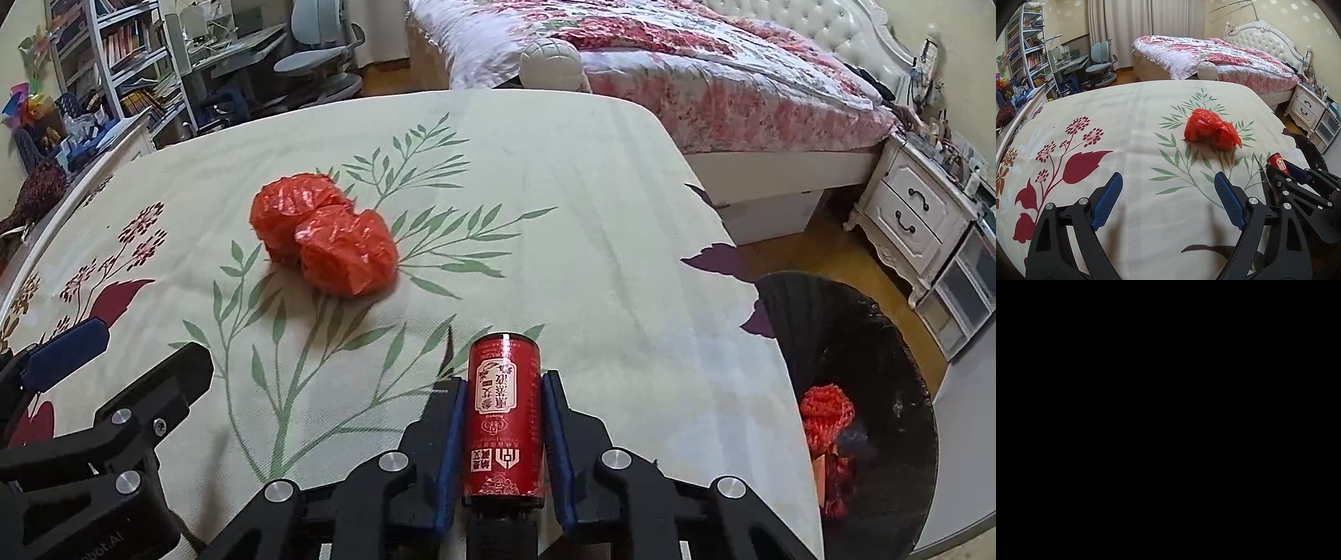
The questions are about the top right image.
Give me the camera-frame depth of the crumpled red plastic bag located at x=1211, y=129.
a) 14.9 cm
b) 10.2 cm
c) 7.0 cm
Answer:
a
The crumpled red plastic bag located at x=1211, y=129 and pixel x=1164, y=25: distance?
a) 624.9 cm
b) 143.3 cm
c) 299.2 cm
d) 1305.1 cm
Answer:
c
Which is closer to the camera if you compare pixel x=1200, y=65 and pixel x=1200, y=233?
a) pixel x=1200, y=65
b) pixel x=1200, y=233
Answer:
b
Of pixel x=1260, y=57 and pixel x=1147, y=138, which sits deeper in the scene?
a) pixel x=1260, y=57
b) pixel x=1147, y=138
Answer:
a
